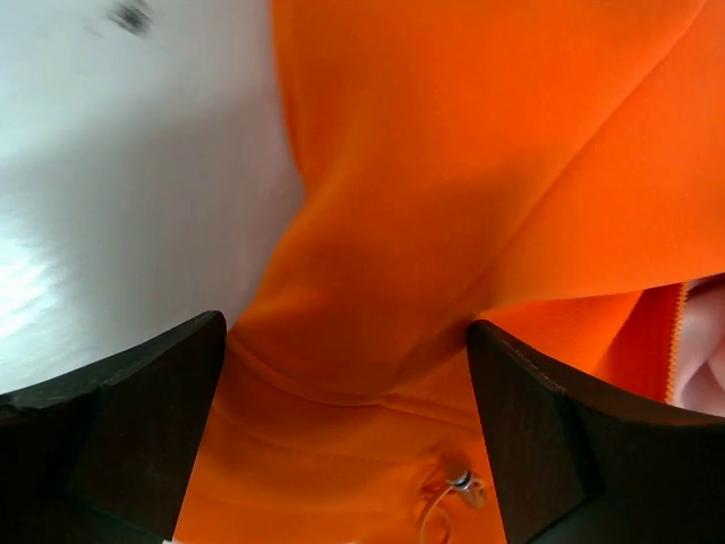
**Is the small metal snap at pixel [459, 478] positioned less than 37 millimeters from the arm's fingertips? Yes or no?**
No.

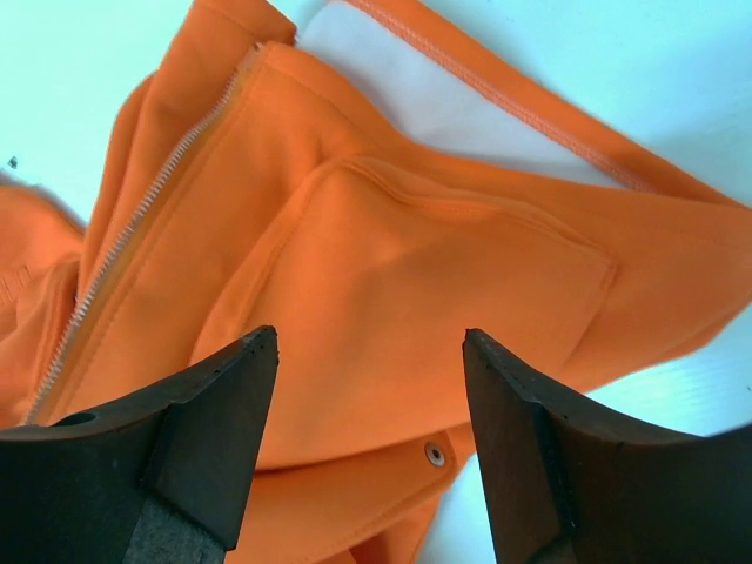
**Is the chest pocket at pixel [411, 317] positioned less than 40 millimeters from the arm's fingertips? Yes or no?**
No.

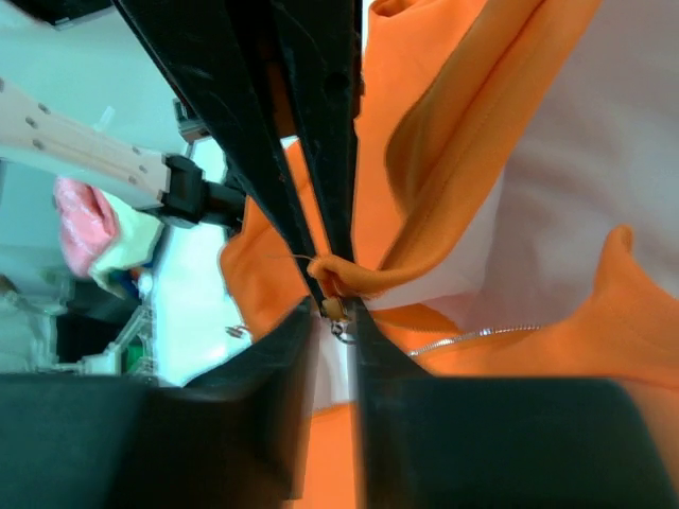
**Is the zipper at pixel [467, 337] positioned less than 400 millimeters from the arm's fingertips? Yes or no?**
Yes.

